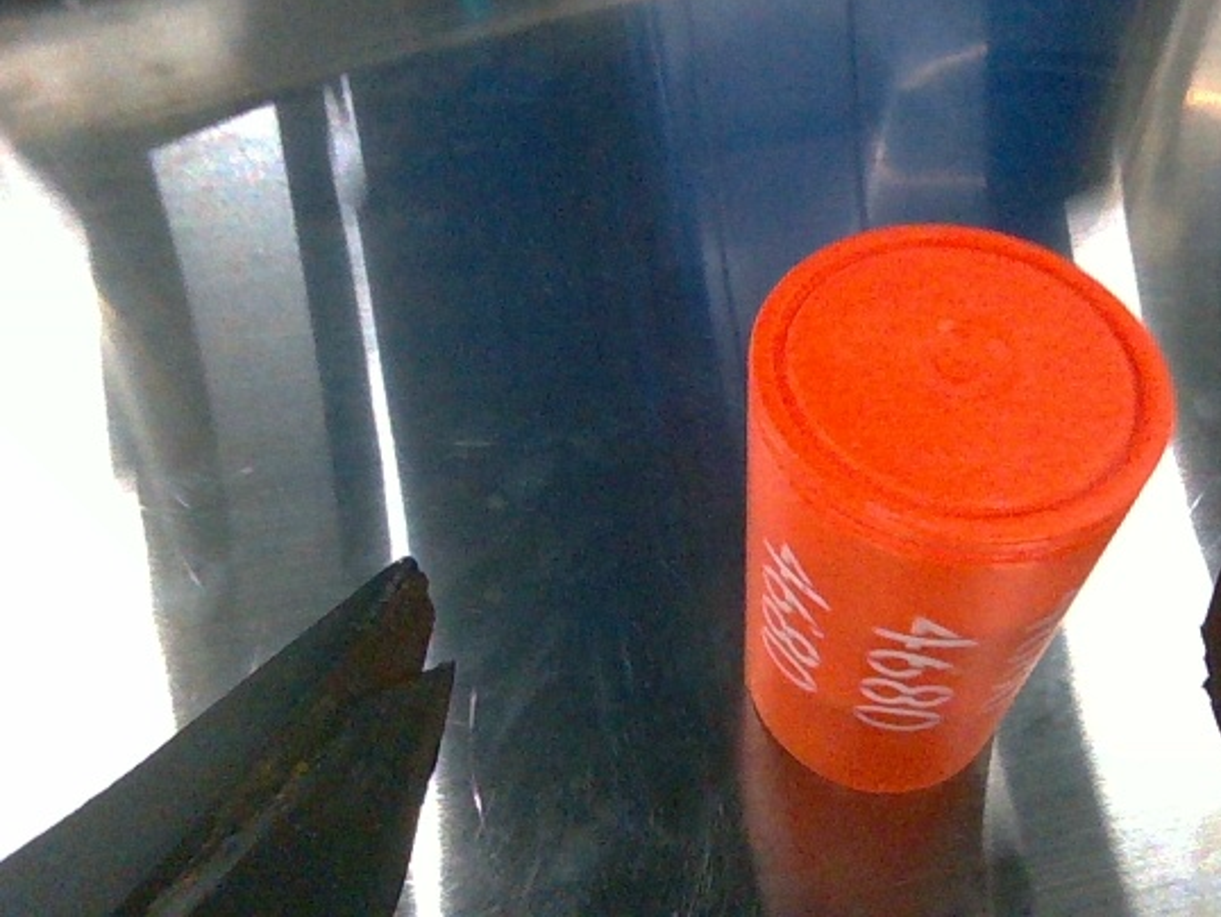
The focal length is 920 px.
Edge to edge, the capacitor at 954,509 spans 4.4 cm.
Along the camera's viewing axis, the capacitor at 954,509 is 9.2 cm out.
